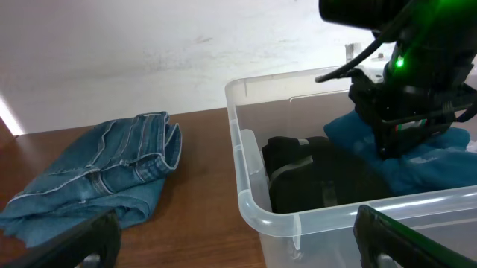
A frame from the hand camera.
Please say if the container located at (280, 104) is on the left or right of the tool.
right
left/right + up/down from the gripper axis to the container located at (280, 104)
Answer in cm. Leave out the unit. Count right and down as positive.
(6.5, 5.4)
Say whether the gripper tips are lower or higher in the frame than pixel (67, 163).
lower
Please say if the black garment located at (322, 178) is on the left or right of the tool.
right
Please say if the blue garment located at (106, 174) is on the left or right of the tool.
left
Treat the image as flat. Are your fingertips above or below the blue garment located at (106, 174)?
below
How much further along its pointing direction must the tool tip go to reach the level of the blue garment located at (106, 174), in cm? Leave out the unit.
18.8
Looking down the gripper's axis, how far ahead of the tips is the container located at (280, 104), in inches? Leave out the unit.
11.6
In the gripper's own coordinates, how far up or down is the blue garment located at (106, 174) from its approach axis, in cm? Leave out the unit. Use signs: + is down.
11.3
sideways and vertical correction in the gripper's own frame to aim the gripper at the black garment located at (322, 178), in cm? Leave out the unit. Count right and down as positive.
(9.1, 8.7)
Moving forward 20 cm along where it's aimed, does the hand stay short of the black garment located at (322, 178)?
no
